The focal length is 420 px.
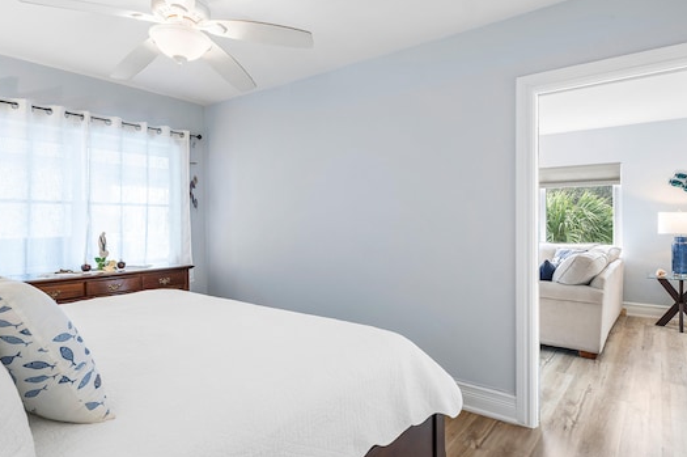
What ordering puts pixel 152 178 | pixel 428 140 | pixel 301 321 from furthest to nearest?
pixel 152 178, pixel 428 140, pixel 301 321

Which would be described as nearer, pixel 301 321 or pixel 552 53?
pixel 301 321

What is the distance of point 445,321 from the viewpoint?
2.84 m

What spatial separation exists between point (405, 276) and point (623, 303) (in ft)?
13.4

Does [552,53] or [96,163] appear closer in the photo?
[552,53]

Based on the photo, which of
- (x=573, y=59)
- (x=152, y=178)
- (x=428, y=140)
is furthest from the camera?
(x=152, y=178)

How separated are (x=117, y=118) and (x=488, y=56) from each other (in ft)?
9.73

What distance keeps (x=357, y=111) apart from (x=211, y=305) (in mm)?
1833

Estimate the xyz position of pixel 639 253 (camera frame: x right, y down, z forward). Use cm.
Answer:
(372, 32, 554)

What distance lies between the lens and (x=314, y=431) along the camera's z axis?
1.17 m

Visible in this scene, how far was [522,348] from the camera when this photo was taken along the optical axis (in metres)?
2.54

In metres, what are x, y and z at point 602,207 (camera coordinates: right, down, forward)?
(3.66, -0.30, 6.18)

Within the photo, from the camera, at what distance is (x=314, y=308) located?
11.6 ft

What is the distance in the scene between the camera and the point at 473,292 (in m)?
2.73

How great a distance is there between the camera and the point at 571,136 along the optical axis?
603 cm

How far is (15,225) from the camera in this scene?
2887mm

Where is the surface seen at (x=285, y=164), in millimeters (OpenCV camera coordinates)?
(-520, -569, 3673)

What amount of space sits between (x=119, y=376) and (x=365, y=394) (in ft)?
2.63

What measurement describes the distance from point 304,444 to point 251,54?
2.69 metres

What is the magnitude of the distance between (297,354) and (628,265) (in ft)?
18.3

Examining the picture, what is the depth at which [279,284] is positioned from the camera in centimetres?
375

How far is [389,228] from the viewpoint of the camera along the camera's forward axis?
3.08 m

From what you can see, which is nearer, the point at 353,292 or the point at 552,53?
the point at 552,53
